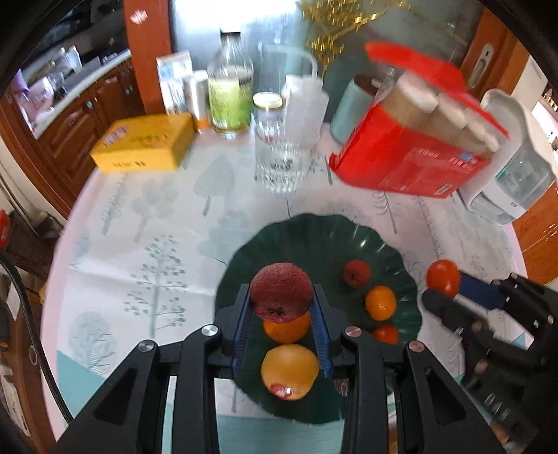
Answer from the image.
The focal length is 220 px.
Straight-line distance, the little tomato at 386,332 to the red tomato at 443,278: 0.116 m.
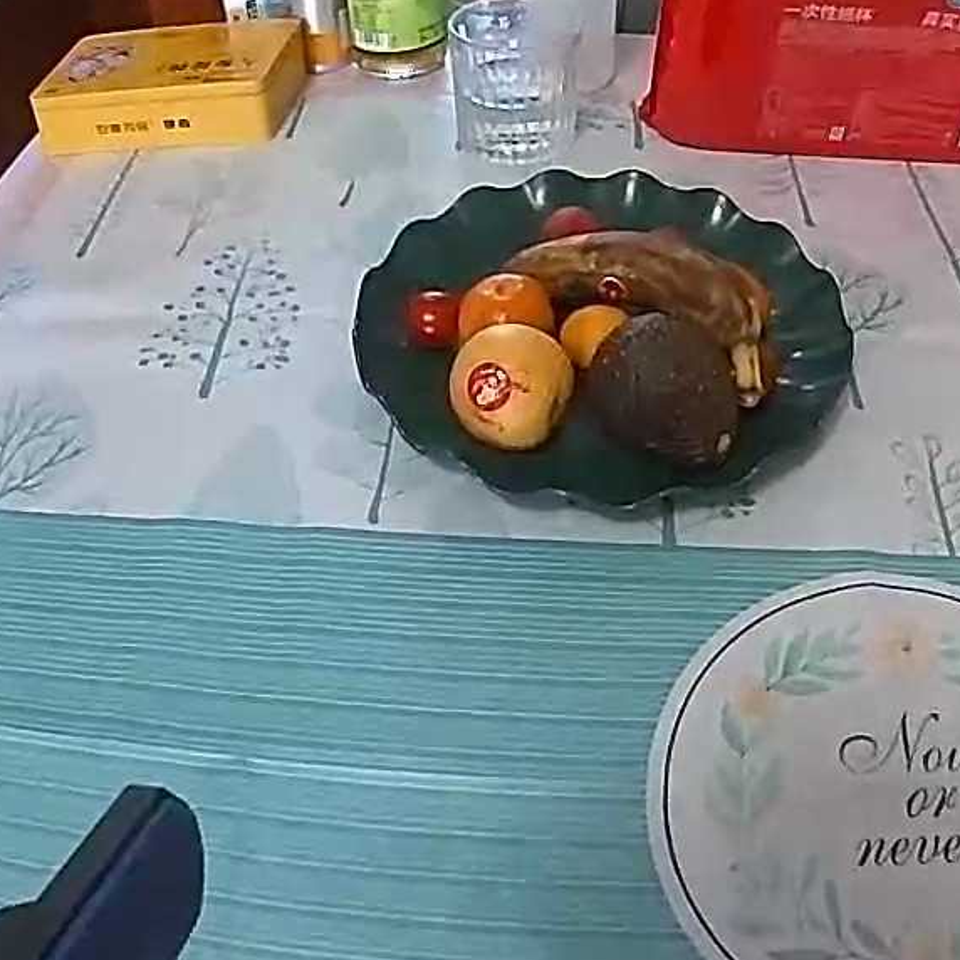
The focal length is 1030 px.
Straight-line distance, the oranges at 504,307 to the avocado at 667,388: 0.098 m.
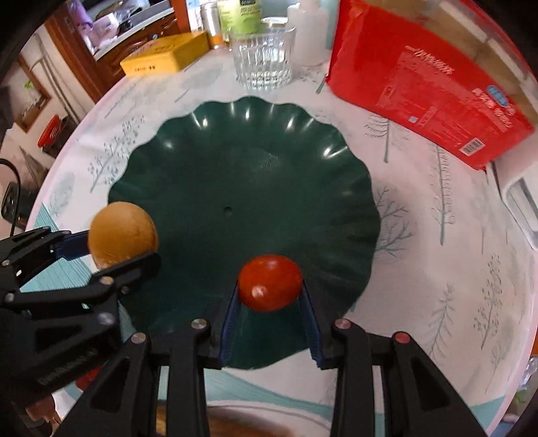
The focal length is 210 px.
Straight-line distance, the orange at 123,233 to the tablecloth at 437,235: 0.272 m.
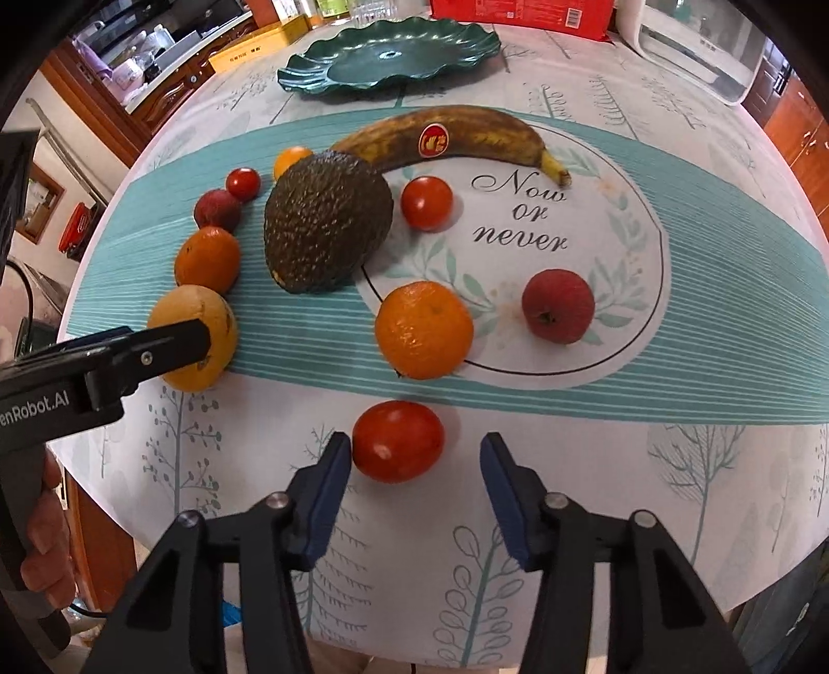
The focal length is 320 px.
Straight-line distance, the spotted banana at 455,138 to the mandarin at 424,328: 0.130 m.
